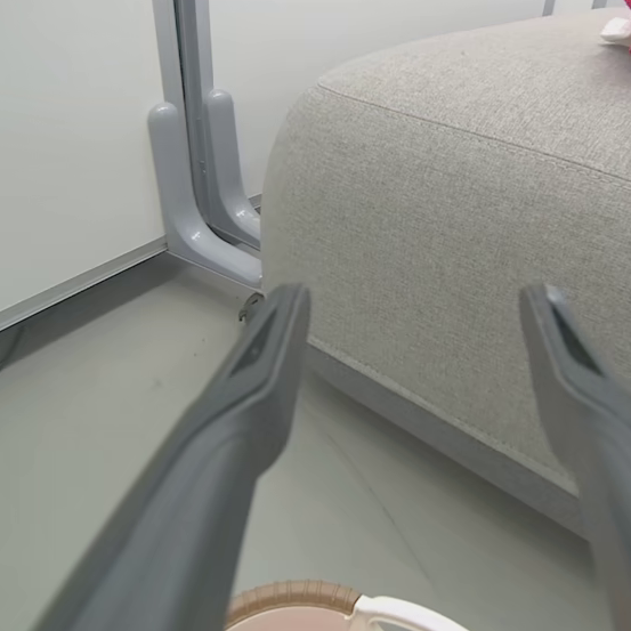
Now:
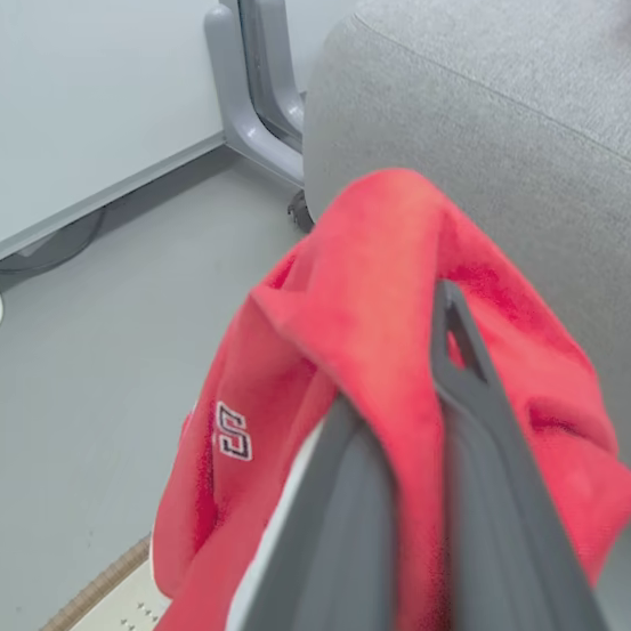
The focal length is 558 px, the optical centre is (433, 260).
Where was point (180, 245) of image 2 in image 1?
[111, 365]
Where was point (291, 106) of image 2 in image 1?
[239, 210]
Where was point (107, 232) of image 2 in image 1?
[22, 355]
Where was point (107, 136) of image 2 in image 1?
[30, 239]
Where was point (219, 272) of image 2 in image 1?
[158, 391]
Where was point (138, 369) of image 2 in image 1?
[54, 515]
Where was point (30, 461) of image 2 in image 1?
out of view
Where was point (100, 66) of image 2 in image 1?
[28, 160]
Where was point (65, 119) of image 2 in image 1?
out of view
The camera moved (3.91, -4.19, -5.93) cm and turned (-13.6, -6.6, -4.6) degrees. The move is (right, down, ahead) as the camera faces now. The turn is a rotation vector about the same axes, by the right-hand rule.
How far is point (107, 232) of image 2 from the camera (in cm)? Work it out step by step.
Match in image 1: (22, 355)
Lens distortion: too large to triangulate
Depth by eye ~ 71.3 cm
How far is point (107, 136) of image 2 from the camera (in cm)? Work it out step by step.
Match in image 1: (30, 239)
Lens distortion: too large to triangulate
Depth by eye ~ 62.0 cm
